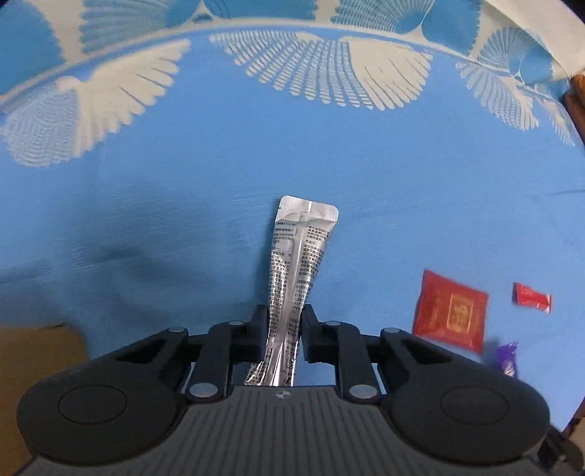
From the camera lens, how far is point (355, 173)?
0.215 meters

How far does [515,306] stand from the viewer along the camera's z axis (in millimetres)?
205

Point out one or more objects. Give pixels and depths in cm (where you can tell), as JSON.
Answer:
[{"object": "flat red packet", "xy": [452, 315], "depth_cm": 19.3}, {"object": "blue tablecloth", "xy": [219, 176], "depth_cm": 19.9}, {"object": "small red sachet", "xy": [532, 298]}, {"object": "brown cardboard box", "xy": [37, 352]}, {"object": "silver stick pack", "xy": [298, 271], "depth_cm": 15.4}]

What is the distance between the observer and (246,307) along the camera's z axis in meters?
0.177

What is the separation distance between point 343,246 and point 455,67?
0.356 m

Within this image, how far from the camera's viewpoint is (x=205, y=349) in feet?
0.259

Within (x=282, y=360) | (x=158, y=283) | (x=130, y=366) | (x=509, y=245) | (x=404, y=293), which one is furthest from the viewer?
(x=509, y=245)

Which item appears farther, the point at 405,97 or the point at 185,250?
the point at 405,97

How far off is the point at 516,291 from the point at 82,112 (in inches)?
19.39

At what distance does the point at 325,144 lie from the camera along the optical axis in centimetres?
21.8

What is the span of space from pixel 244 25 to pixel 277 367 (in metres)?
0.335

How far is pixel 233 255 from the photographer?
185 mm

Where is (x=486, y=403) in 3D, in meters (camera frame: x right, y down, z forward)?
(0.050, 0.039, 0.044)

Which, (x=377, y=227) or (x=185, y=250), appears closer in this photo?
(x=185, y=250)

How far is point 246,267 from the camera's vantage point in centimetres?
18.4

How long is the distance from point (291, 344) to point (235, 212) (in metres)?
0.101

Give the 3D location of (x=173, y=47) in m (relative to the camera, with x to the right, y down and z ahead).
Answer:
(-0.123, -0.216, 0.221)

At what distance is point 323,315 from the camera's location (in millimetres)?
182
